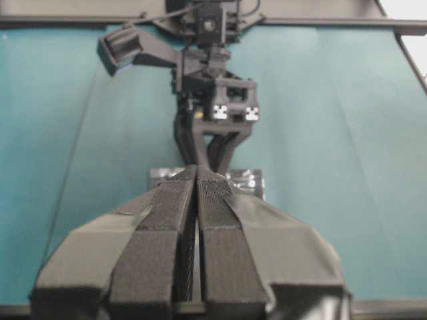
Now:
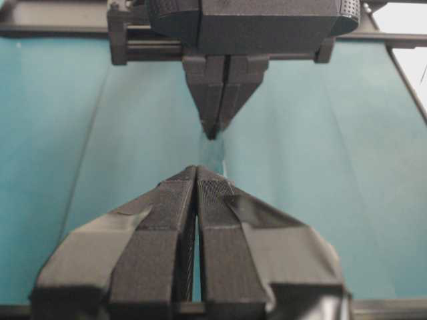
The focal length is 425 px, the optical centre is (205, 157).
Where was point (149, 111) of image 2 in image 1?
[143, 106]
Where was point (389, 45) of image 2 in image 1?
[398, 32]
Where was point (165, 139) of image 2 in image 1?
[160, 136]
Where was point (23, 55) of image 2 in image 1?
[10, 47]
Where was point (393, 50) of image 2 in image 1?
[403, 38]
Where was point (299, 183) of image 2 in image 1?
[304, 183]
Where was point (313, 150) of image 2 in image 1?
[320, 147]
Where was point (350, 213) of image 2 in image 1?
[360, 216]
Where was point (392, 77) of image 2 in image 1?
[402, 66]
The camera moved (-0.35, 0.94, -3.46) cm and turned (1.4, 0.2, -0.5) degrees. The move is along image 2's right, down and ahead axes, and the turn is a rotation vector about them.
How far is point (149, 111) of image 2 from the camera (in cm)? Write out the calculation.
Same point in image 1: (143, 106)
Lens distortion: small
Without the rotation = (143, 106) rotated by (-1.4, -0.2, 0.5) degrees = (142, 116)
Disparity in x = 142 - 149 = -7 px, too small to triangulate
Depth by eye ≈ 53.7 cm
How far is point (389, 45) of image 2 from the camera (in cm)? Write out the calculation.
Same point in image 1: (398, 32)
Lens distortion: small
Without the rotation = (398, 32) rotated by (-1.4, -0.2, 0.5) degrees = (396, 45)
Disparity in x = 396 - 389 = 7 px, too small to triangulate
Depth by eye ≈ 68.9 cm
